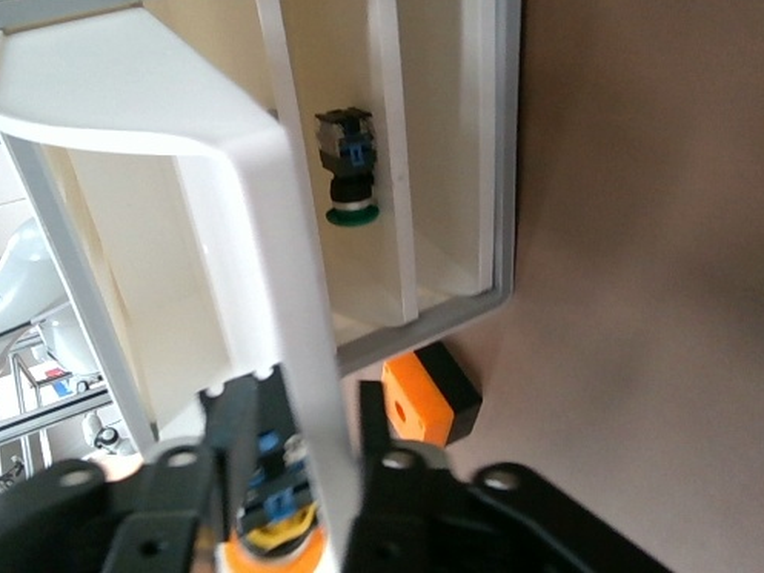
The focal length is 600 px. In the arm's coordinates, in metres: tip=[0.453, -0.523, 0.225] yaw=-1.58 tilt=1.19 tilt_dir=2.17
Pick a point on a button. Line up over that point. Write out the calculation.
Button: pixel (275, 524)
Spot straight below the gripper: (302, 436)
Gap right in the image: about 0.004 m
Gap up in the image: about -0.032 m
Image right, in the arm's axes = (cos(yaw), sin(yaw)) = (cos(-1.58), sin(-1.58)) = (-0.009, -1.000)
Image up, in the arm's axes = (-sin(yaw), cos(yaw)) = (1.000, -0.009)
Move = gap right * image right + gap up * image up = 0.004 * (-0.009, -1.000) + (-0.032) * (1.000, -0.009) = (-0.032, -0.004) m
Target = tip + move = (0.453, -0.523) + (-0.032, -0.004) = (0.421, -0.527) m
Distance to move = sqrt((-0.032)^2 + (-0.004)^2) = 0.032 m
Already lined up (within 0.02 m)? 0.032 >= 0.02, so no
